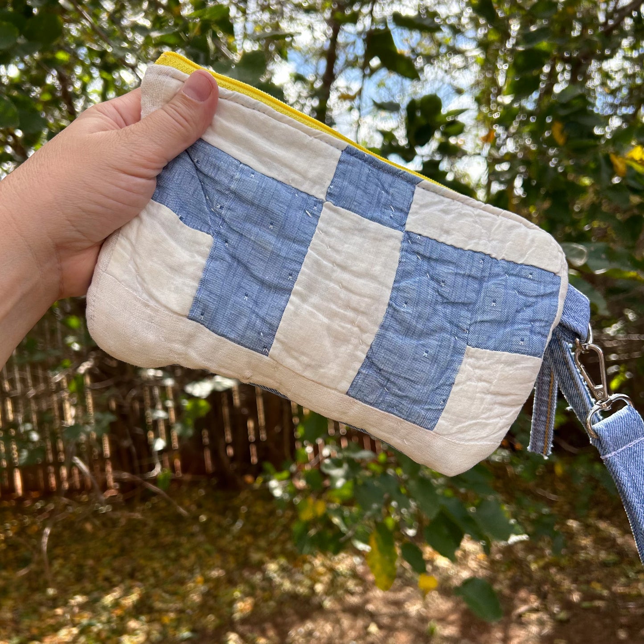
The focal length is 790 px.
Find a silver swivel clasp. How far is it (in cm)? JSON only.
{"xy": [595, 387], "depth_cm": 38.2}
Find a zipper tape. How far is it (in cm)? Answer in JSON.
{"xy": [273, 103], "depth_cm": 39.3}
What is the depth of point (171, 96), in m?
0.382
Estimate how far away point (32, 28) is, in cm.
49.5
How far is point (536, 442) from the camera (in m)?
0.420
